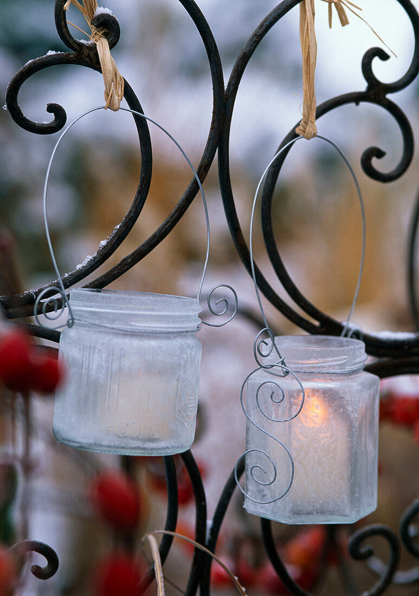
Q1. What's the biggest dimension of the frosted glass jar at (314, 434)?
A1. 10.4cm

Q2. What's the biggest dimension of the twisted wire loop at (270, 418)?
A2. 9.8cm

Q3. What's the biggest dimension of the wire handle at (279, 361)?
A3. 20.9cm

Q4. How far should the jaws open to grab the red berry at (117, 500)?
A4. 2.9cm

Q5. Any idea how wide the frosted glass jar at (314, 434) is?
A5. 7.2cm

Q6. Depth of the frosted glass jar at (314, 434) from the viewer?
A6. 42.4cm

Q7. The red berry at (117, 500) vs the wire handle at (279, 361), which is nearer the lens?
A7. the red berry

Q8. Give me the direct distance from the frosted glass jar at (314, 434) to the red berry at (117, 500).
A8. 12.9cm

